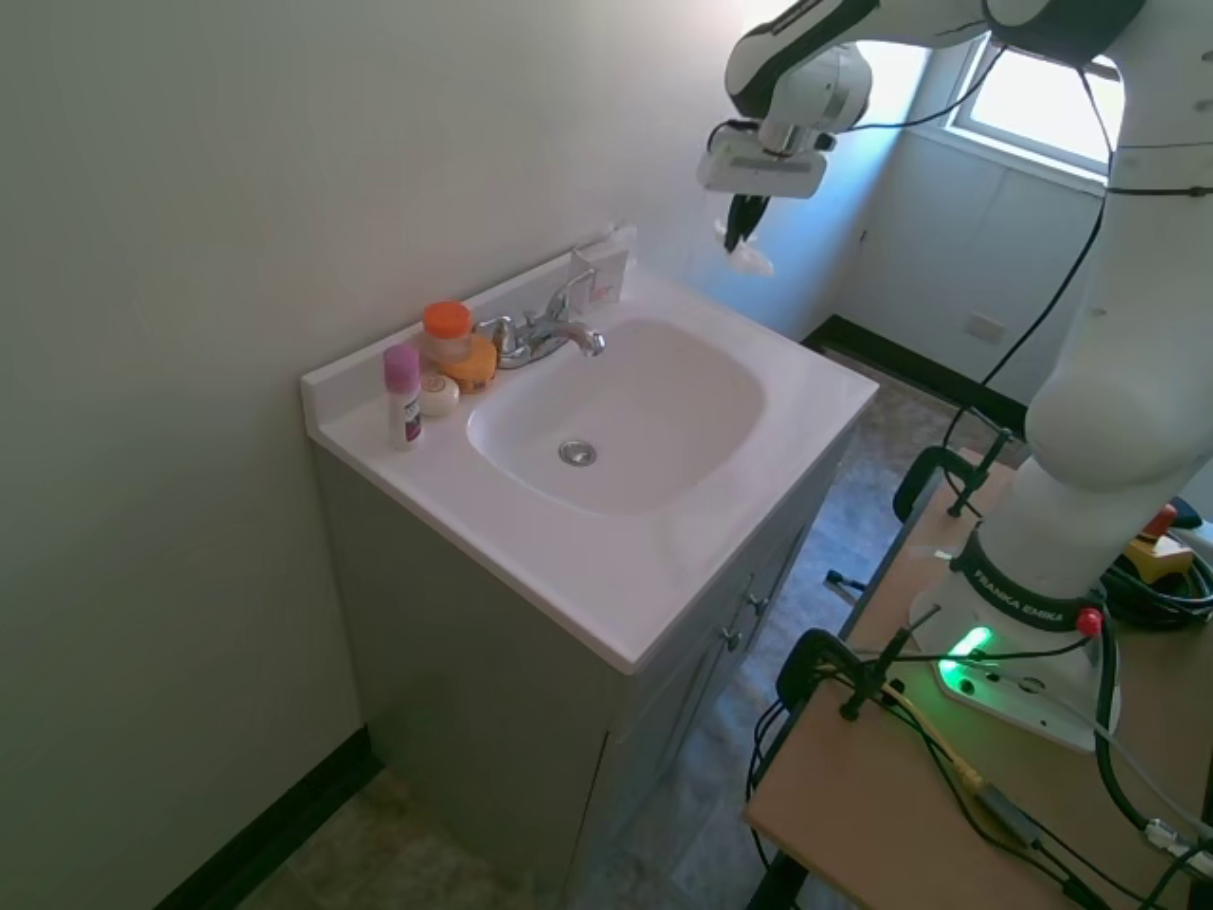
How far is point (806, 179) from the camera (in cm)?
109.7
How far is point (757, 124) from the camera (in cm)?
101.3
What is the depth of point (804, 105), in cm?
88.7
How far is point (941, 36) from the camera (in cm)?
71.5
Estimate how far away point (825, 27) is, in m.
0.76
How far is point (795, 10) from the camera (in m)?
0.80
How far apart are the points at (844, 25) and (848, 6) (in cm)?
1.8
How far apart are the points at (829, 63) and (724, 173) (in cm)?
20.5
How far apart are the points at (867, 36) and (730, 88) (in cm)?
18.6
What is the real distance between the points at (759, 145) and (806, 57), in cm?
22.7
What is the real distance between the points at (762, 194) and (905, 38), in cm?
36.6
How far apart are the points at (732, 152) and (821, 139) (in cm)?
13.0
